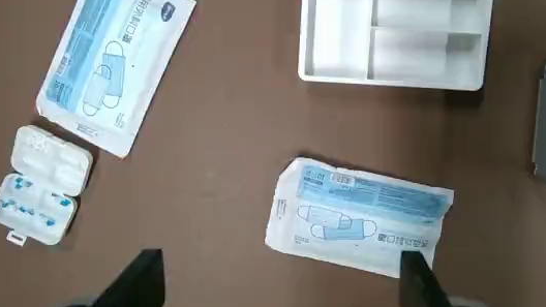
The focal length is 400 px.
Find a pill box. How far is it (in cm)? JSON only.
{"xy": [33, 203], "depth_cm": 59.1}
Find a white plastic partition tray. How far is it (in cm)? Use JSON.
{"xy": [378, 27], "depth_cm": 52.9}
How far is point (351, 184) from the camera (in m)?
0.556
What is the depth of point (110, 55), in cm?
55.5
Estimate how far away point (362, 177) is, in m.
0.556
